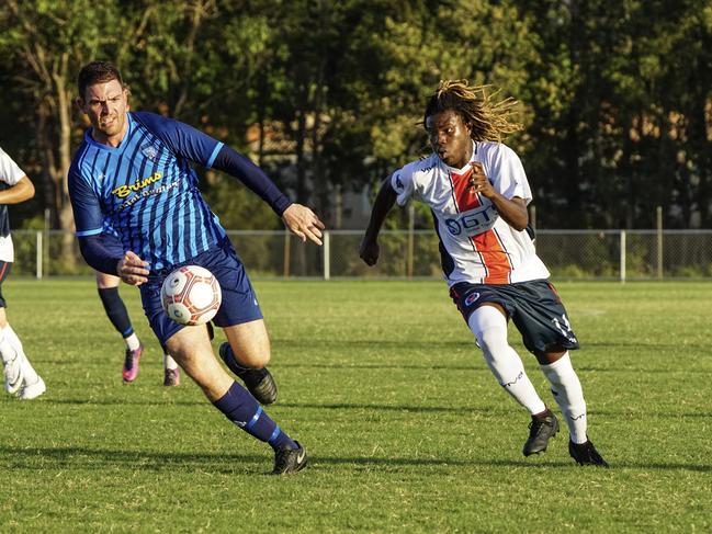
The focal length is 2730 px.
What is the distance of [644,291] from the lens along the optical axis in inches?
2334

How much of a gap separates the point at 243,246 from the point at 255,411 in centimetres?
6200

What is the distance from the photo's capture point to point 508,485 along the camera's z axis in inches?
495

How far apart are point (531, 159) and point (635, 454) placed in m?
65.6

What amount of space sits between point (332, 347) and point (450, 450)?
15114mm

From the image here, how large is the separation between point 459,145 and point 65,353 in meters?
15.1

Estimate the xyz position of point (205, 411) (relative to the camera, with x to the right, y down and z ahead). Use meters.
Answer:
(-1.02, 0.98, 18.55)

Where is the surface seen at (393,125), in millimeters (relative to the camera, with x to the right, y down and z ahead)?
(1050, -3983, 76875)

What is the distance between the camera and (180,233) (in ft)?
44.4

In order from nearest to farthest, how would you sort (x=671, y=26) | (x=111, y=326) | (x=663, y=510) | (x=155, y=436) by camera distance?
(x=663, y=510) < (x=155, y=436) < (x=111, y=326) < (x=671, y=26)

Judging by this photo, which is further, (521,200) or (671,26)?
(671,26)

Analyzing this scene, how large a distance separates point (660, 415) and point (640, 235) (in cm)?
5272

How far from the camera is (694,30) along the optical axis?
78312mm

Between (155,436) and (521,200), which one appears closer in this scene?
(521,200)

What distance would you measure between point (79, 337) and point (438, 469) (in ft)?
66.4

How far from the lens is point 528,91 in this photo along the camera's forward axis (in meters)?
79.4

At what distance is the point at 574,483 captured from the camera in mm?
12695

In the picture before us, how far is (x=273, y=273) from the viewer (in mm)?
75000

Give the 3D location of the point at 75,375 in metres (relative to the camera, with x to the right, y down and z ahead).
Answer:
(-2.46, 0.95, 23.91)

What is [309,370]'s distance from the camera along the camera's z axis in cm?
2477

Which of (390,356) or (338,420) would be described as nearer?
(338,420)

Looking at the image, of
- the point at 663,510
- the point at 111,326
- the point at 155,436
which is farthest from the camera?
the point at 111,326

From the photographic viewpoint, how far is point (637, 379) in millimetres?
22719
